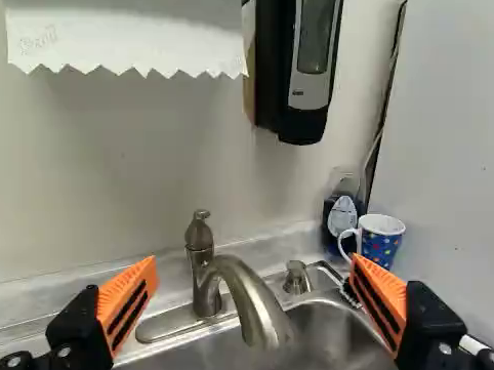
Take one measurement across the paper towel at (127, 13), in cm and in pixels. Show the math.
Actual size ≈ 19.9 cm
Edge pixels: (5, 13), (240, 13)
Size in pixels = 240 − 5 = 235 px
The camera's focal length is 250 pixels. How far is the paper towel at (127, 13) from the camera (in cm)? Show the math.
Distance = focal length × actual size / size in pixels = 250 × 19.9 / 235 = 21.2 cm
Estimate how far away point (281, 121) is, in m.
0.416
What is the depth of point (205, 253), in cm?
41.4
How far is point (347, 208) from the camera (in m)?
0.549
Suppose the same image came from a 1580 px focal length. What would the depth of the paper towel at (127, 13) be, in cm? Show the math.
Distance = focal length × actual size / size in pixels = 1580 × 19.9 / 235 = 133.8 cm
